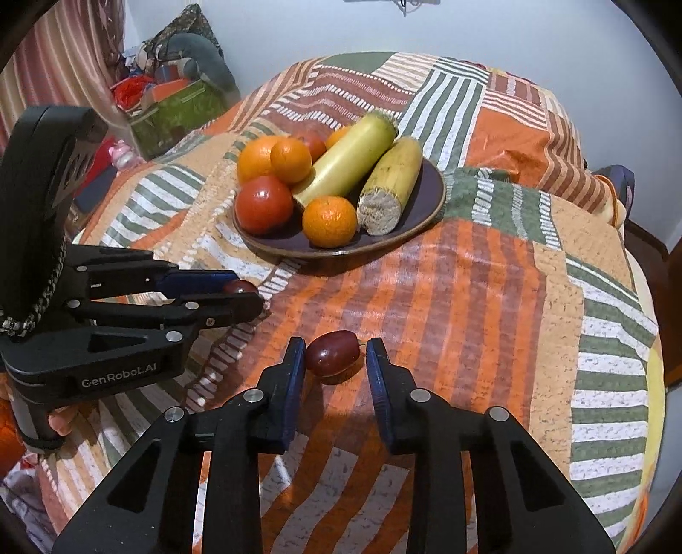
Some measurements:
Operator: Taking x as the pixel column, increasing rightward, which object would argmax over x return: the pink toy or the small orange fruit seen at (330, 218)?
Robot: The small orange fruit.
Operator: If a lamp at the camera lit two equally pale objects, which would get more light, the small orange fruit seen at (330, 218) or the pink toy?
Robot: The small orange fruit.
Operator: Would pushing the small orange fruit seen at (330, 218) to the left, as seen from the camera, move it toward the pink toy?
Robot: Yes.
